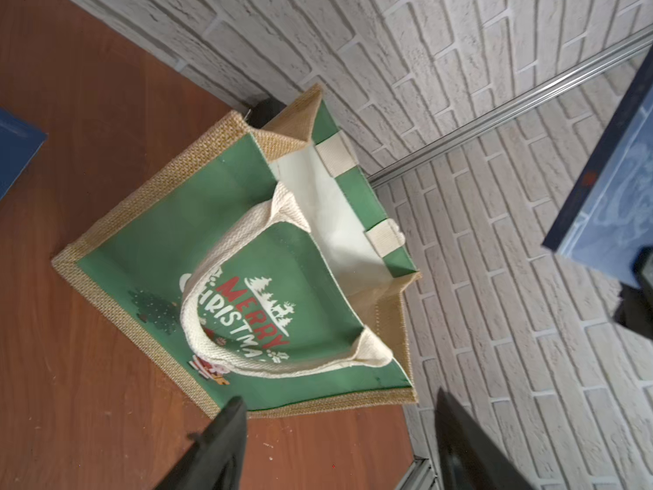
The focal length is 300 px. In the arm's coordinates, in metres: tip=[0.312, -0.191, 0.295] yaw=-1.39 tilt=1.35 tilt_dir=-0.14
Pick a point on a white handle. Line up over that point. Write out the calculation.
White handle: at (369, 352)
Going straight down, the gripper lands at: (38, 460)
Offset right in the image ≈ 0.108 m
Offset up in the image ≈ 0.058 m
Image right, in the arm's axes = (cos(yaw), sin(yaw)) = (cos(-1.39), sin(-1.39)) = (0.180, -0.984)
Image up, in the arm's axes = (-sin(yaw), cos(yaw)) = (0.984, 0.180)
Move = offset right * image right + offset up * image up = 0.108 * (0.180, -0.984) + 0.058 * (0.984, 0.180) = (0.077, -0.096) m
New position = tip + move = (0.312, -0.191) + (0.077, -0.096) = (0.389, -0.287) m
Distance to move = sqrt(0.077^2 + (-0.096)^2) = 0.123 m
Lined up before the move (within 0.02 m)? 0.123 >= 0.02, so no
